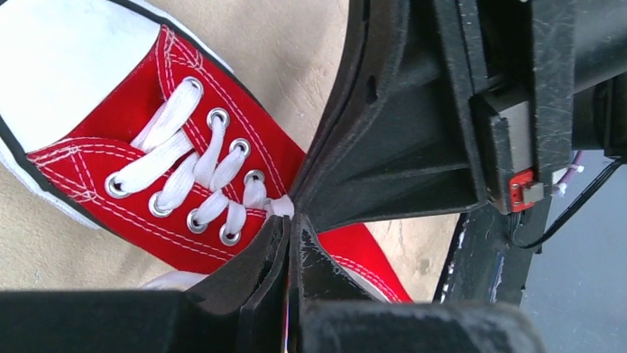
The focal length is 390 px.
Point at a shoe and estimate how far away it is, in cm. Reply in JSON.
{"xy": [112, 111], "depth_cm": 13.7}
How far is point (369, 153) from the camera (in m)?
0.14
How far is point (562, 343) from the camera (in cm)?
42.1
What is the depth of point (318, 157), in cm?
14.6
